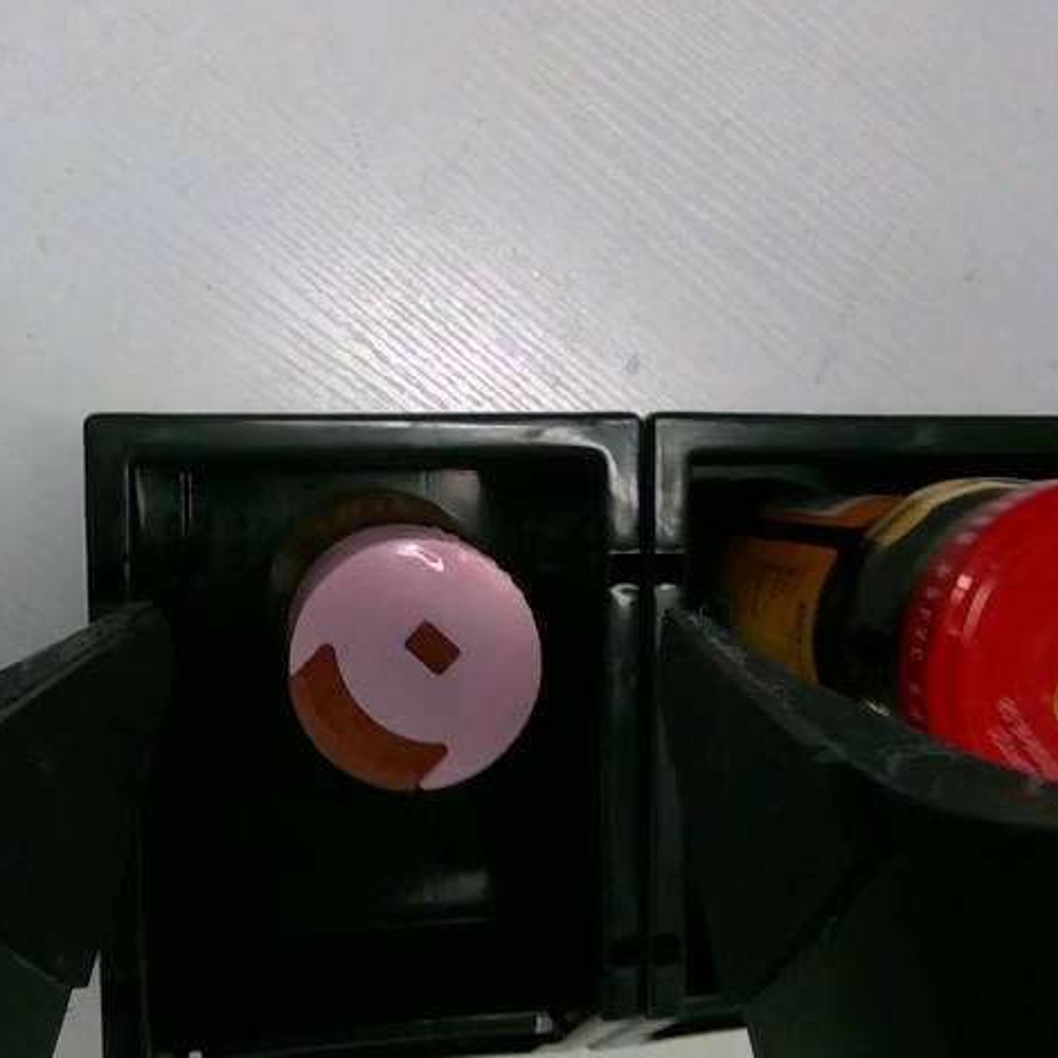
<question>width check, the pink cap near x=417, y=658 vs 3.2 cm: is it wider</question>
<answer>yep</answer>
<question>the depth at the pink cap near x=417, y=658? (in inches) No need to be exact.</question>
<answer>6</answer>
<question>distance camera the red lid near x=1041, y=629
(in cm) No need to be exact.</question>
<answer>15</answer>
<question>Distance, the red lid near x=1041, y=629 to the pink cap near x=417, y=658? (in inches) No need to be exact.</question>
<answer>4</answer>
